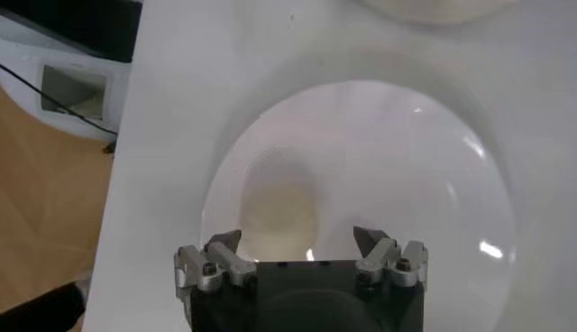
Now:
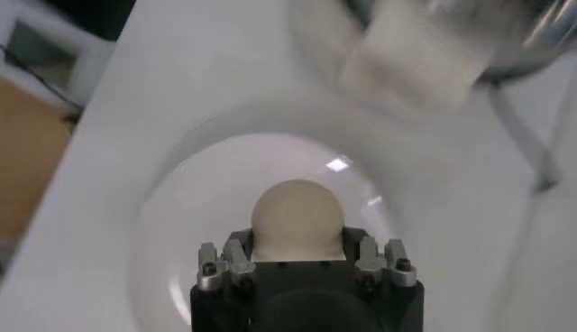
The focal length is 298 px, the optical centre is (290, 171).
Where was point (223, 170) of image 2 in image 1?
[280, 141]
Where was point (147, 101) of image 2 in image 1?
[181, 87]
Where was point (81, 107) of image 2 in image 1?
[117, 131]
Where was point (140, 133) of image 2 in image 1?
[182, 122]
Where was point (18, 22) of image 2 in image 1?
[46, 67]
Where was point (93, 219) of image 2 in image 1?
[157, 225]
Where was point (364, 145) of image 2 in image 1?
[432, 77]
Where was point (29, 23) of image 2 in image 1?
[55, 65]
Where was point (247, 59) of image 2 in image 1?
[276, 14]
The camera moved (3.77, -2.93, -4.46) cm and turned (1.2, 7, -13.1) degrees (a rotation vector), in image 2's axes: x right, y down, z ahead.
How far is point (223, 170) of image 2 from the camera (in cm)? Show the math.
In image 1: (280, 141)
Lens distortion: small
Without the rotation = (280, 141) rotated by (-1.2, -7, 13.1) degrees = (250, 141)
Parallax in y = 141 - 170 = -29 px
Pixels from centre = 141 - 171 = -30 px
Depth = (focal length * move down - pixels from centre * move ahead) / parallax = (298 * (-2.93) - (-30) * (-4.46)) / (-29) = (-873.14 - 133.8) / (-29) = -1006.94 / (-29) = 34.7 cm
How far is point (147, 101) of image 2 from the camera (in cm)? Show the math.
In image 1: (181, 87)
Lens distortion: small
Without the rotation = (181, 87) rotated by (-1.2, -7, 13.1) degrees = (162, 62)
Parallax in y = 62 - 101 = -39 px
Pixels from centre = 62 - 171 = -109 px
Depth = (focal length * move down - pixels from centre * move ahead) / parallax = (298 * (-2.93) - (-109) * (-4.46)) / (-39) = (-873.14 - 486.14) / (-39) = -1359.28 / (-39) = 34.9 cm
